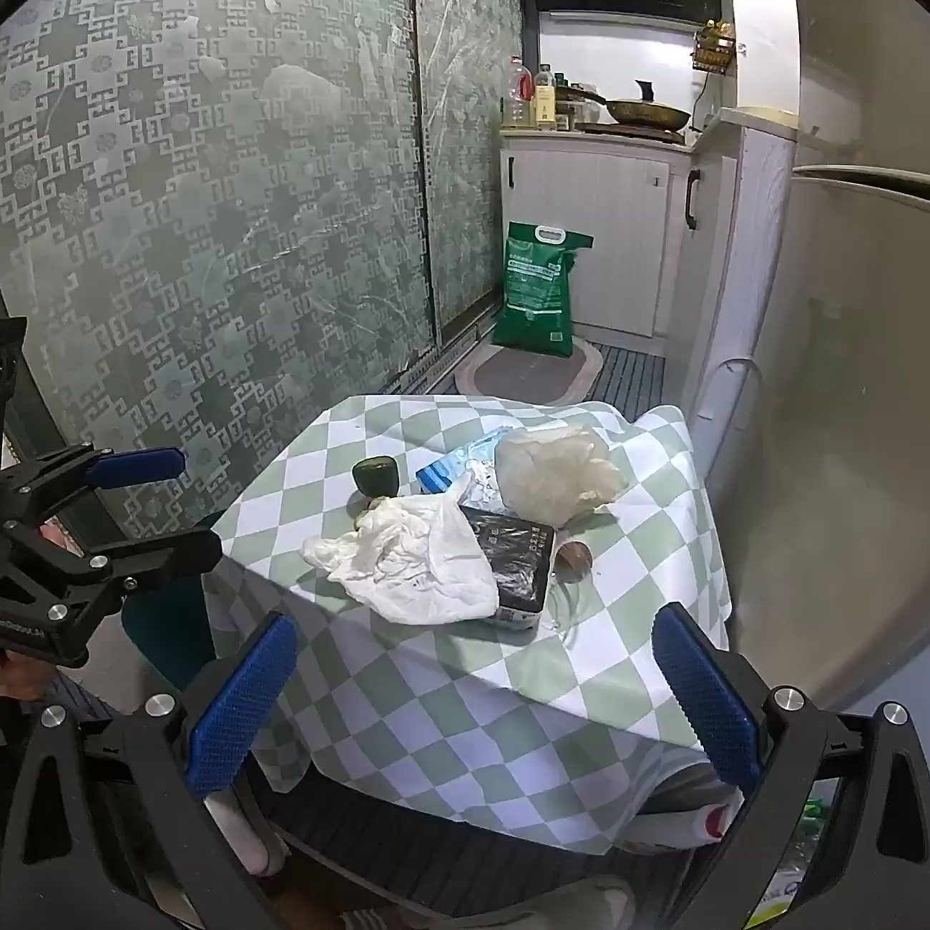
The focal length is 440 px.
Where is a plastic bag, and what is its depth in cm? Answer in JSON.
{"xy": [560, 473], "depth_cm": 23.1}
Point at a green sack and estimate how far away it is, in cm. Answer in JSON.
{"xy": [540, 253], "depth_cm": 122.9}
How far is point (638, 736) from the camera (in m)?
0.16
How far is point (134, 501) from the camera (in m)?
0.45
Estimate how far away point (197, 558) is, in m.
0.14
